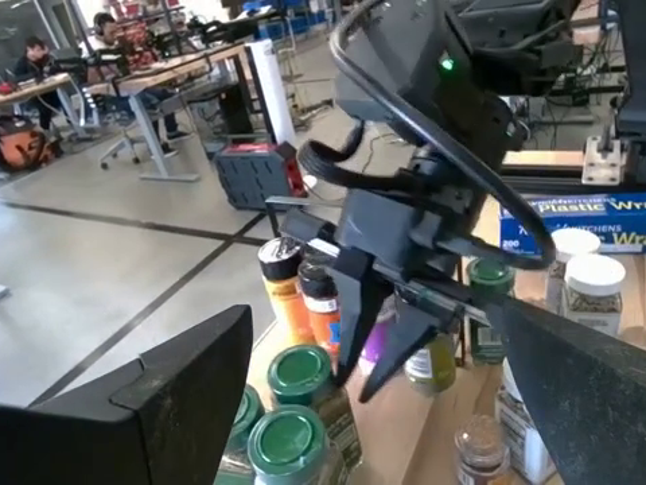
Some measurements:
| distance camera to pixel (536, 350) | 0.088 metres |
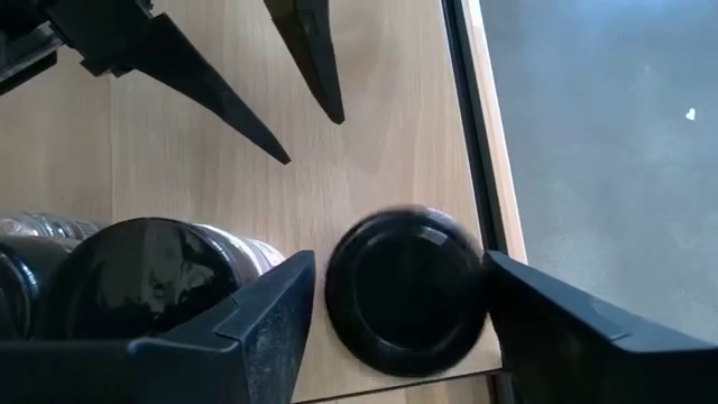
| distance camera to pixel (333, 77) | 0.156 metres |
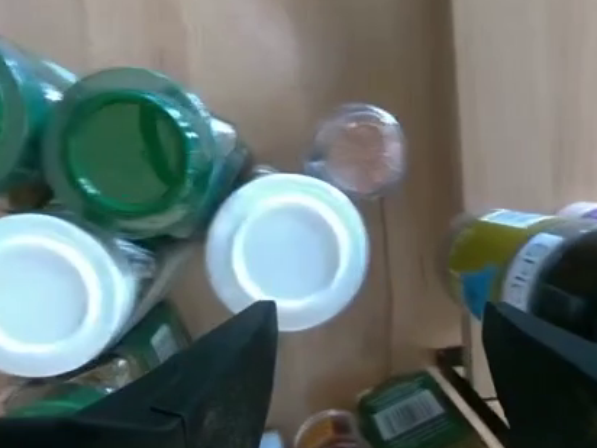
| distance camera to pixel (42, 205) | 0.146 metres |
